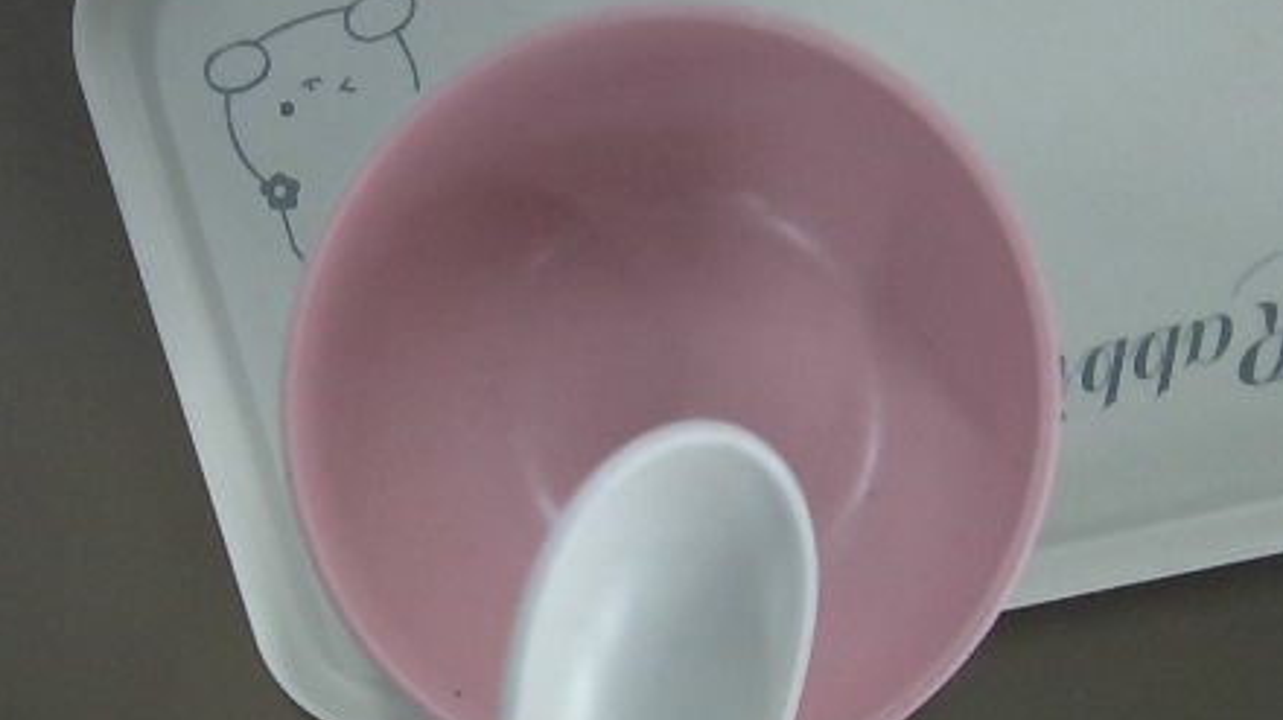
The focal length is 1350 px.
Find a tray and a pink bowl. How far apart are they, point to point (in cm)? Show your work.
Tray: at (1188, 24), depth ≈ 29.3 cm
Pink bowl: at (669, 211), depth ≈ 26.7 cm
Offset in the image plane ≈ 12.5 cm
Depth offset = 29.3 - 26.7 = 2.6 cm
Distance = √(offset in the image plane² + depth offset²) = √(12.5² + 2.6²) = 12.8 cm
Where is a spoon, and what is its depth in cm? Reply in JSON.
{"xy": [657, 663], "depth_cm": 18.7}
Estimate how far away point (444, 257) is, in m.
0.265
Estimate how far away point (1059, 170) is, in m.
0.305
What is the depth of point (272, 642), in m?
0.369
